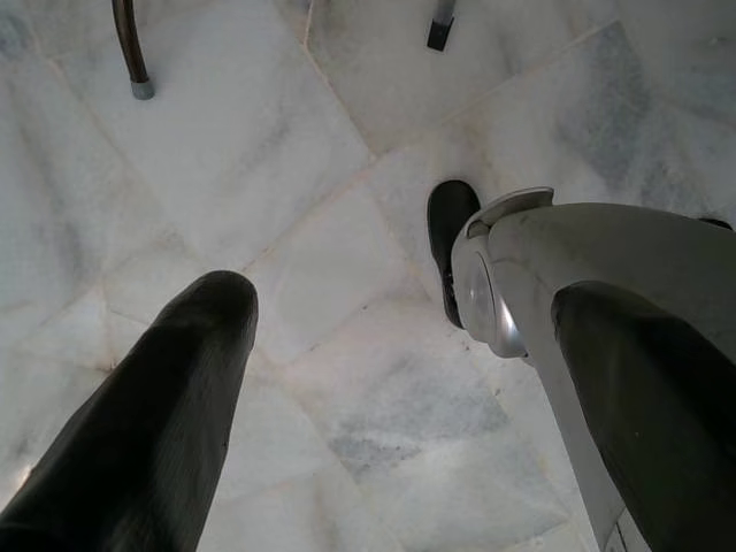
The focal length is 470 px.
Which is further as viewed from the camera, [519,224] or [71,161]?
[71,161]

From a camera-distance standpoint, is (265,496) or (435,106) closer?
(435,106)

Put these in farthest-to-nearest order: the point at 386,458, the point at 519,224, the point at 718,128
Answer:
the point at 386,458
the point at 718,128
the point at 519,224

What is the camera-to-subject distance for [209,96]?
0.59 m

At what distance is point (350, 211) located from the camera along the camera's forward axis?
24.10 inches

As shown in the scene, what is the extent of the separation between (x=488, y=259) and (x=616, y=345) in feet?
0.77

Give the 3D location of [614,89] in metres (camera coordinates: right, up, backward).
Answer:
(0.286, 0.226, -0.560)

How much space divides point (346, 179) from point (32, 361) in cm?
54.6

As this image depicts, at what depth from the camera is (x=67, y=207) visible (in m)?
0.64

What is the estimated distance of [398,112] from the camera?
58.3 cm

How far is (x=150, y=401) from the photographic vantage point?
0.06 metres

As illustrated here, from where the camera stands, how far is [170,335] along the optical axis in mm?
72

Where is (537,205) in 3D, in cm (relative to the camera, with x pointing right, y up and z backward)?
(10.3, 4.6, -29.8)

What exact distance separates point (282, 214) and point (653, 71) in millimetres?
485

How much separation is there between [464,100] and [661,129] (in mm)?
240

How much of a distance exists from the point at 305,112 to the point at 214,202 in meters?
0.17

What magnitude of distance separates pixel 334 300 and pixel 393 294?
0.268 feet

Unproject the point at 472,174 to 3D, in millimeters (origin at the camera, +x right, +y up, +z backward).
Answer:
(121, 130, -591)

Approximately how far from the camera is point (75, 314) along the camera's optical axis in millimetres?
672

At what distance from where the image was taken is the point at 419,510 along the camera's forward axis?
687mm

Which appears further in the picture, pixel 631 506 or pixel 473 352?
pixel 473 352

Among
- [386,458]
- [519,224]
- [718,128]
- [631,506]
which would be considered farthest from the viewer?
[386,458]

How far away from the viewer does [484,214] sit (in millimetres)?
309
